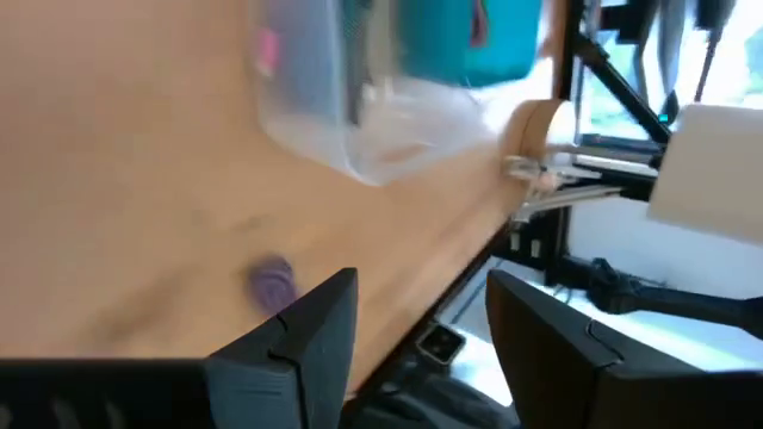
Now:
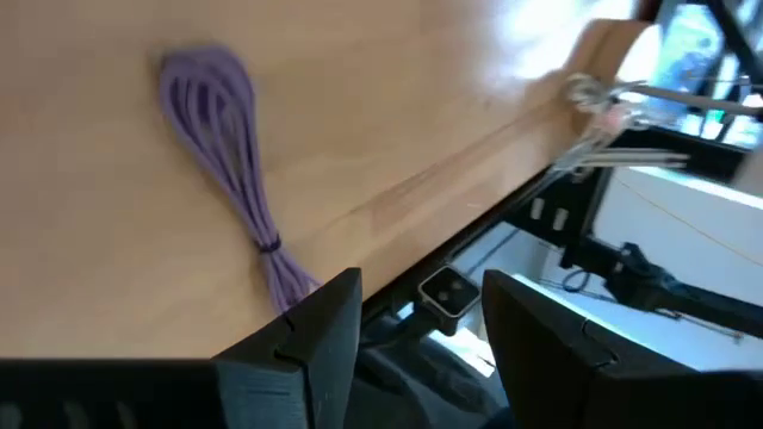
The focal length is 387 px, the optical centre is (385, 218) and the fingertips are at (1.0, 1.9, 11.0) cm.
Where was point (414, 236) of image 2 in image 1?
[408, 307]
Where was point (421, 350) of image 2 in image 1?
[436, 385]
